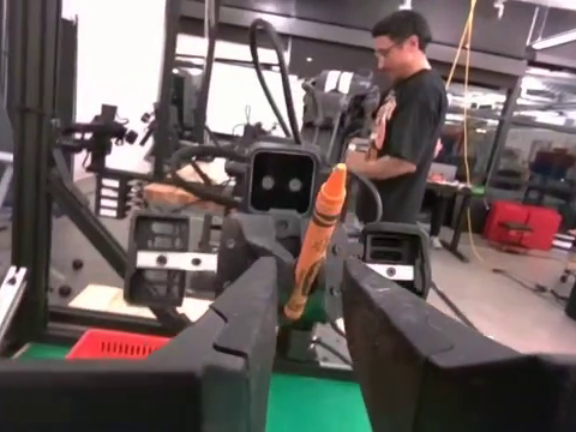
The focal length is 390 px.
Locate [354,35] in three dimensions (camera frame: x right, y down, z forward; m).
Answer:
(0.735, -2.001, 4.309)

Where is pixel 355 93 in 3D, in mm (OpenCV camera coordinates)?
(81, -148, 471)

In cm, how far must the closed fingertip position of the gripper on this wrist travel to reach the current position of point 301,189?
16.0

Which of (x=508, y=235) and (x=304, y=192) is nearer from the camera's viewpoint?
(x=304, y=192)

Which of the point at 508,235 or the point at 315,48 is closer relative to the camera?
the point at 315,48

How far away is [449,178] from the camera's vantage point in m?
4.06

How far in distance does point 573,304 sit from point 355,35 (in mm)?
3319

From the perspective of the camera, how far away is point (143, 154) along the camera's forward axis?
2.05m

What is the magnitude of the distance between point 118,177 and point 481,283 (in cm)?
332.6

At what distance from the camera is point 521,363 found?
0.143ft

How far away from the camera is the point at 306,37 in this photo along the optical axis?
14.229ft

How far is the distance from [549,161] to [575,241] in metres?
1.08

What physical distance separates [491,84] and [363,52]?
158.1cm

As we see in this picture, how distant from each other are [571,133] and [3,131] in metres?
5.67

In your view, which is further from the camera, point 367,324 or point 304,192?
point 304,192

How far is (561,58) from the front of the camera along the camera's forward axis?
14.788 feet

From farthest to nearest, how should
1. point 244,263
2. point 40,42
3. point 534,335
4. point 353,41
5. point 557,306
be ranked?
1. point 353,41
2. point 557,306
3. point 534,335
4. point 40,42
5. point 244,263

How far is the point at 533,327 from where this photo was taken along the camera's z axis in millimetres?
2894

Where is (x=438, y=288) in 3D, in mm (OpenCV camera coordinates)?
(1278, 616, 3349)

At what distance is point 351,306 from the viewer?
95 mm

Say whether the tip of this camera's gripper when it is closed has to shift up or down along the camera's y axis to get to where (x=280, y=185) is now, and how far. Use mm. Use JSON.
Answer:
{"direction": "up", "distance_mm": 38}

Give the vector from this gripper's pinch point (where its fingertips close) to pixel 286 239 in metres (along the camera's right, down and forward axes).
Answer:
(-0.009, -0.003, 0.134)

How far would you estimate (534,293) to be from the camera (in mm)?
3632

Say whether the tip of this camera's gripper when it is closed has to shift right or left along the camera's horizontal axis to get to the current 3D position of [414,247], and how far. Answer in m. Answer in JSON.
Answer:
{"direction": "right", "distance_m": 0.077}

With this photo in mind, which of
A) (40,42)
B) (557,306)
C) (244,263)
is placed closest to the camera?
(244,263)

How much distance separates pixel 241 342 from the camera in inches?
2.45

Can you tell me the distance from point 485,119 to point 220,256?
16.893 ft
